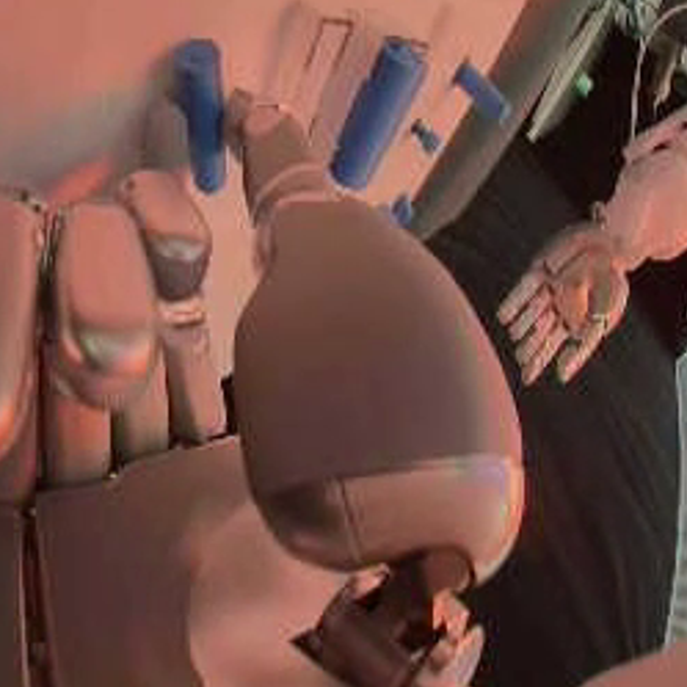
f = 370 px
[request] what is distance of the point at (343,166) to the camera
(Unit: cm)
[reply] 17.3 centimetres
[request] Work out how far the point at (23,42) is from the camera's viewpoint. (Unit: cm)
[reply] 5.3 centimetres
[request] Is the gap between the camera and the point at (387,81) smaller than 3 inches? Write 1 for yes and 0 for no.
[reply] 0
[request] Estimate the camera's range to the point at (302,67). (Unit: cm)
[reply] 12.3 centimetres
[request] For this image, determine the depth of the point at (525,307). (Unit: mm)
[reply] 404 millimetres
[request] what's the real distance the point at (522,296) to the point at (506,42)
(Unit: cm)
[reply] 20.9 centimetres
